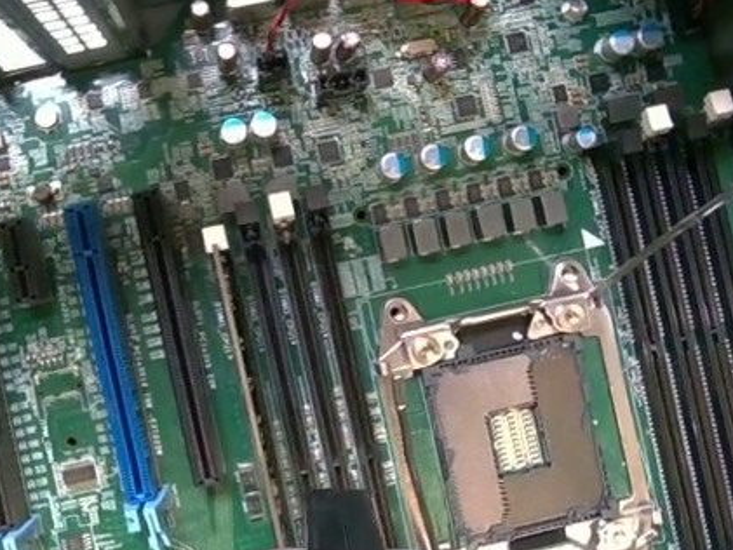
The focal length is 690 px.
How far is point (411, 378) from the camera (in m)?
0.215
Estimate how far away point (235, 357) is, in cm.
21.0
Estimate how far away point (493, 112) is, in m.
0.218
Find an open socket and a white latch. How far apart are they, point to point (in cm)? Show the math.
Open socket: pixel (517, 439), depth ≈ 21.6 cm
White latch: pixel (216, 239), depth ≈ 19.4 cm
Gap across the image ≈ 11.2 cm
Depth gap = 21.6 - 19.4 = 2.2 cm
Total distance = √(gap across the image² + depth gap²) = √(11.2² + 2.2²) = 11.4 cm
